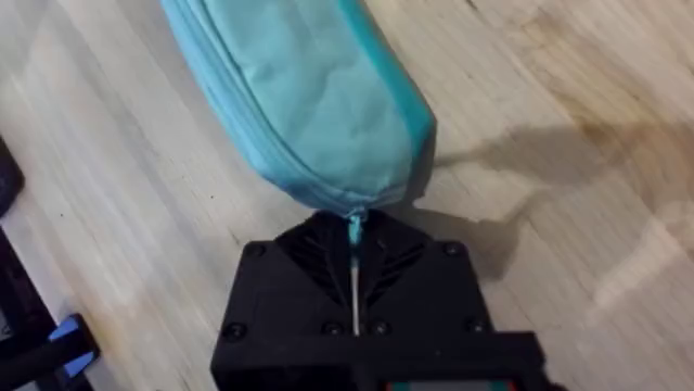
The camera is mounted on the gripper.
<question>Say how much deeper pixel [7, 219] sits than pixel [399, 62].</question>
<answer>17.4 cm</answer>
<question>From this vantage point, how far off is pixel [419, 91]?</question>
<answer>21.5 cm</answer>
<question>Quick one: depth of pixel [194, 236]?</question>
<answer>29.8 cm</answer>
<question>Taking depth into account, what's the distance between pixel [7, 219] and pixel [194, 236]?</question>
<answer>24.1 cm</answer>
